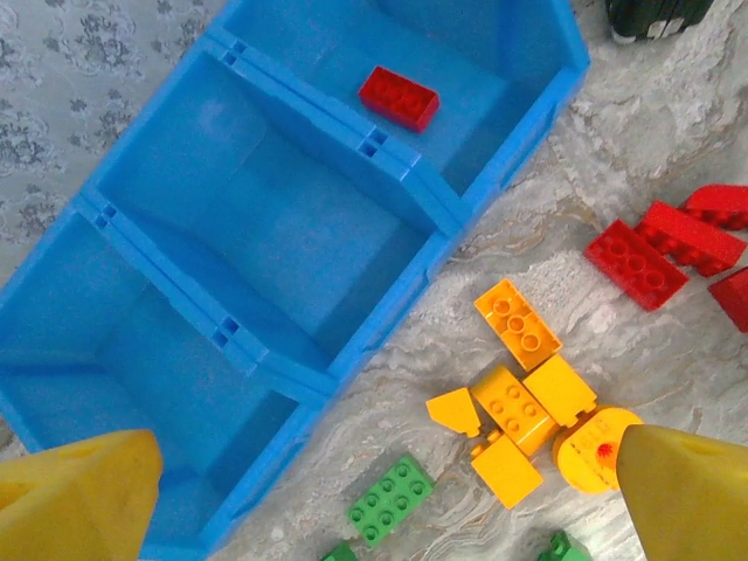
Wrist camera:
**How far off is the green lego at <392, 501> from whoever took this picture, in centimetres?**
33.6 cm

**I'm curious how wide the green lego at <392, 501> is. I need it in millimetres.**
32 mm

